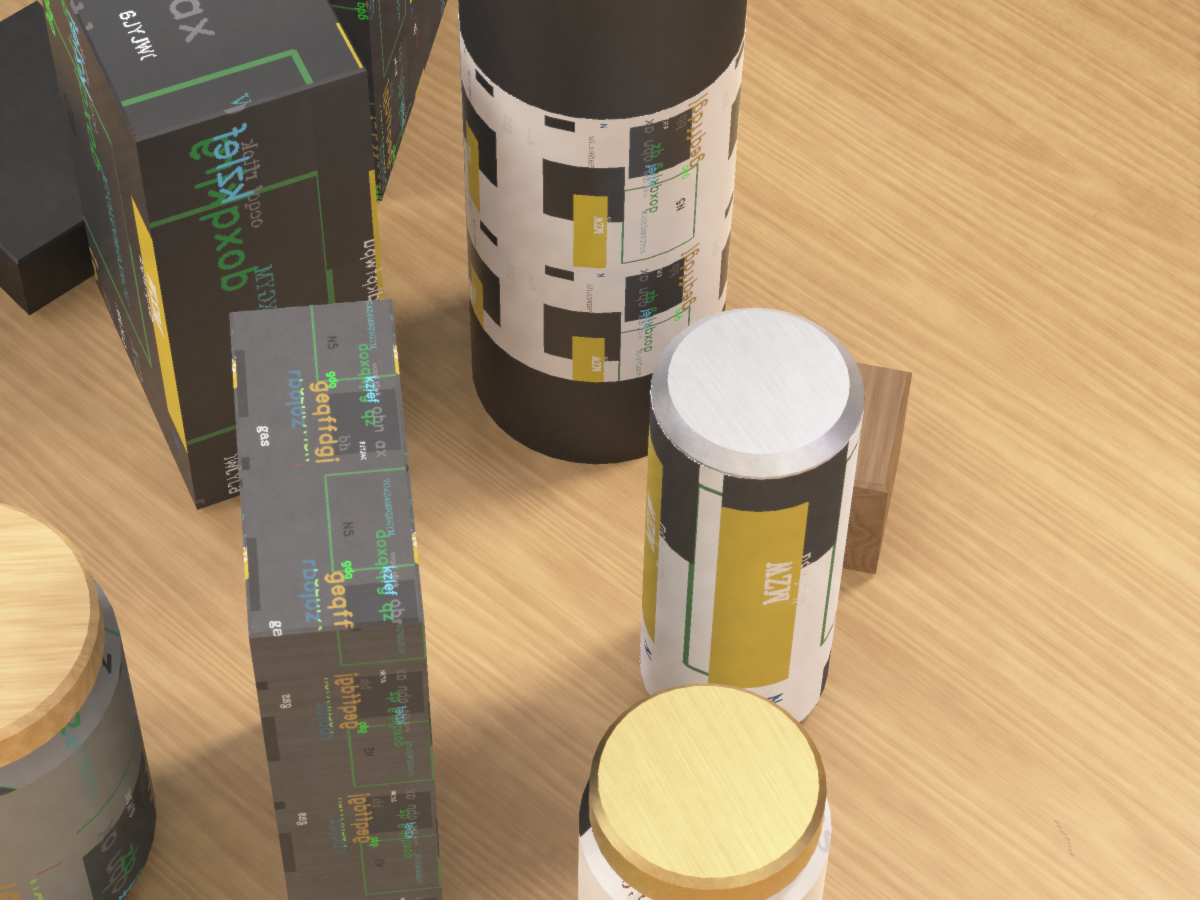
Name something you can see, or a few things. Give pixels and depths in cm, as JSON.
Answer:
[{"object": "box", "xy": [215, 188], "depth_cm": 77.9}]

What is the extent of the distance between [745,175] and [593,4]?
22.7cm

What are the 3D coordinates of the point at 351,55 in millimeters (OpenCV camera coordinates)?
(-64, -101, 771)

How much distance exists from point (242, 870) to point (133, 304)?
167mm

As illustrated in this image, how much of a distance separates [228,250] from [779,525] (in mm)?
168

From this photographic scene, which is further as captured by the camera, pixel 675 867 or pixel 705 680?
pixel 705 680

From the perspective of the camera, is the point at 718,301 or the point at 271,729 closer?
the point at 271,729

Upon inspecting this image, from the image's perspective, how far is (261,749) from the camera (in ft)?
2.738

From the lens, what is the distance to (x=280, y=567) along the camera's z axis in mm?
656

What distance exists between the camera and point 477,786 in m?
0.828

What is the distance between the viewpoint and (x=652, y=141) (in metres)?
0.783

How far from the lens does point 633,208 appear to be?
803 millimetres

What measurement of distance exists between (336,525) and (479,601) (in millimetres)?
205

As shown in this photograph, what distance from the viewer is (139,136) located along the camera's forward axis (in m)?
0.753

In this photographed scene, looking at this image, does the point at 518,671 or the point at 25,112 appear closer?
the point at 518,671

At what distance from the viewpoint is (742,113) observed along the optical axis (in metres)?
0.979

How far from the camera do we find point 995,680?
0.851m

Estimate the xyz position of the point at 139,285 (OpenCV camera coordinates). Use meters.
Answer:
(-0.128, -0.046, 0.837)
